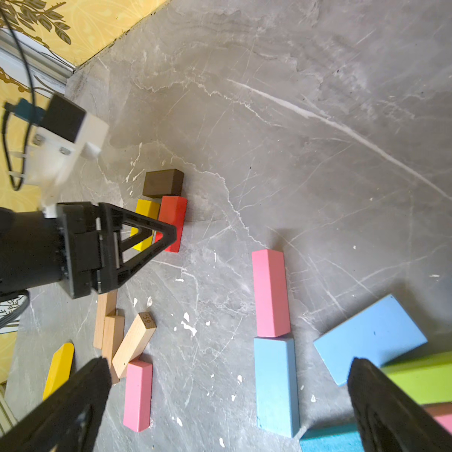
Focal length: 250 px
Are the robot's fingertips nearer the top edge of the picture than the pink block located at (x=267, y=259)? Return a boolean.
false

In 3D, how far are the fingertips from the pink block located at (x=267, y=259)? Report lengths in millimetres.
110 millimetres

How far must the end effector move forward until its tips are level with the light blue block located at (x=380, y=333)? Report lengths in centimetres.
5.1 centimetres

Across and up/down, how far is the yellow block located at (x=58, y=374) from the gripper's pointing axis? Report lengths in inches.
9.7 inches left, 10.3 inches down

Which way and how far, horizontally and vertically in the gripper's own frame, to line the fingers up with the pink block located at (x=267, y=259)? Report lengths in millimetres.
33 millimetres right, 21 millimetres down

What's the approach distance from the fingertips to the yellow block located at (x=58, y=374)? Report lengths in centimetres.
18.2 centimetres

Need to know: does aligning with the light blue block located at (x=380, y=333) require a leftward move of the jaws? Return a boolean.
false

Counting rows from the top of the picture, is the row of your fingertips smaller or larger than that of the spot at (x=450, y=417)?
smaller

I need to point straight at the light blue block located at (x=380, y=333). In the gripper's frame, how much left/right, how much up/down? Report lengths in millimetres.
95 millimetres right, 37 millimetres down

